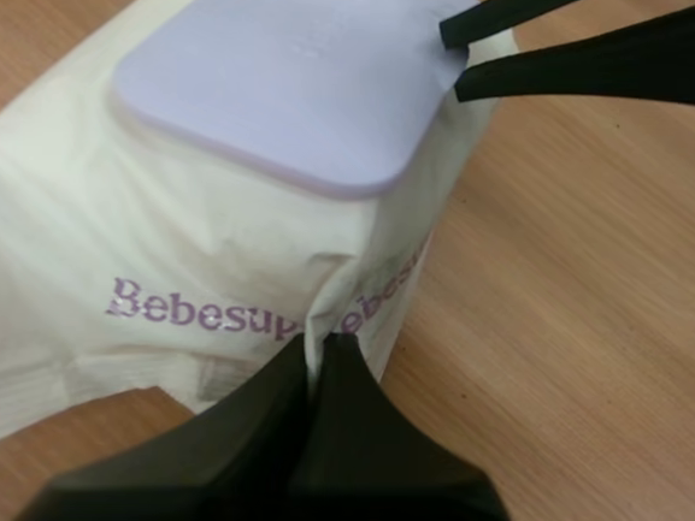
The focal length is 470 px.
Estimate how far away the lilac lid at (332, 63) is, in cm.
12.8
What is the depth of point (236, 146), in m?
0.106
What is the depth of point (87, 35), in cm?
20.3
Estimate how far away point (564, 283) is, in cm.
22.1
